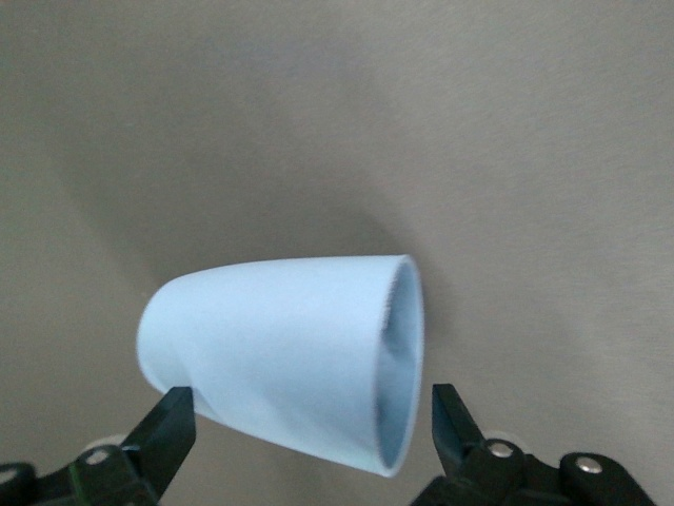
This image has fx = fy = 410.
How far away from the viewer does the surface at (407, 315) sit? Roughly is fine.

176 millimetres.

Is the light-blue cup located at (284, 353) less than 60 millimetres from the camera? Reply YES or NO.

NO.

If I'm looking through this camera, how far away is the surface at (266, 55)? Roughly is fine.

189 millimetres.

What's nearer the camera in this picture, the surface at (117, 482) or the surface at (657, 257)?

The surface at (117, 482).

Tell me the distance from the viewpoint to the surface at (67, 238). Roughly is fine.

242 millimetres.

